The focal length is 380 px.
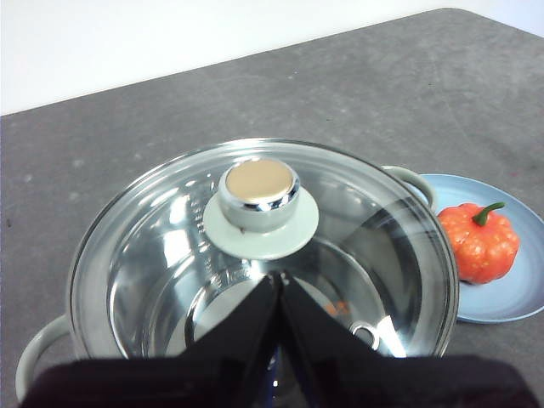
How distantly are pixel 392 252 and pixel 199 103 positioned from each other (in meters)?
0.50

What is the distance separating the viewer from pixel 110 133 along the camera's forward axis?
600 mm

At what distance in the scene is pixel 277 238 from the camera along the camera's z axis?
214mm

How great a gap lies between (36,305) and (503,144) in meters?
0.62

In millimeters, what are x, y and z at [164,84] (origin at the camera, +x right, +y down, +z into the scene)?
(-209, -220, 711)

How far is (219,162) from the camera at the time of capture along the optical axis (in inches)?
13.11

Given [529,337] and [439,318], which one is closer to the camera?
[439,318]

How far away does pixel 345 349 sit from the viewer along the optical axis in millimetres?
80

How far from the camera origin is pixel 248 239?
215 mm

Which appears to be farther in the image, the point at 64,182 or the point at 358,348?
the point at 64,182

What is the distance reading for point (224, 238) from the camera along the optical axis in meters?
0.22

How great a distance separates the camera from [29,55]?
0.59 m

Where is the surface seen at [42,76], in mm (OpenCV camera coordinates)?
(-376, -204, 618)

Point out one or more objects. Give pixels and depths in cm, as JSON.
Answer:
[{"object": "lid", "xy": [171, 246], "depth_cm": 29.4}, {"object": "knob", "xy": [259, 194], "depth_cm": 20.9}]

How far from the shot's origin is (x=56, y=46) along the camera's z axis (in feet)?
1.97

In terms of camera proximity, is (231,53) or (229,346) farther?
(231,53)

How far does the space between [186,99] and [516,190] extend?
1.711 feet

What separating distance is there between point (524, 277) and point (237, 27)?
62.2 cm
